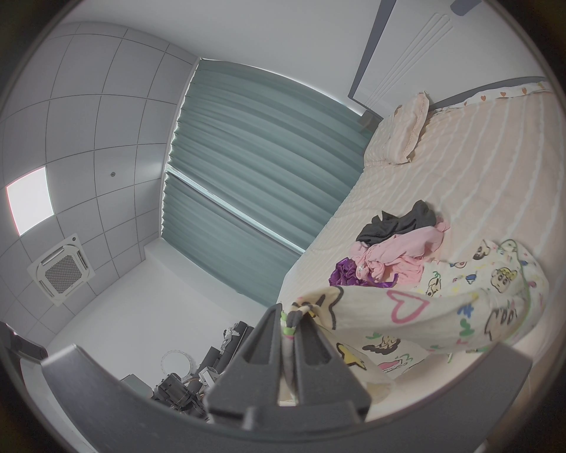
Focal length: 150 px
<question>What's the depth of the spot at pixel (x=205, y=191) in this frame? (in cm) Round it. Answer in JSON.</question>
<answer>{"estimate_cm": 204}</answer>
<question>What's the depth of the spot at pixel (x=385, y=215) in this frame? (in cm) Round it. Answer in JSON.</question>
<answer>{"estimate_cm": 47}</answer>
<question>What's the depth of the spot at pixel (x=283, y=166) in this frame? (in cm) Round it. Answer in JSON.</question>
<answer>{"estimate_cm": 169}</answer>
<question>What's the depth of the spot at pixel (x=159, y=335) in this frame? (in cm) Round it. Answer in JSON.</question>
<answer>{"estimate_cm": 172}</answer>
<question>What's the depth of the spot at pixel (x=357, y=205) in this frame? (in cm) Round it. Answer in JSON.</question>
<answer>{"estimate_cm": 94}</answer>
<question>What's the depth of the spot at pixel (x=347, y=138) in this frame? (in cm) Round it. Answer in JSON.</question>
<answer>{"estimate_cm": 141}</answer>
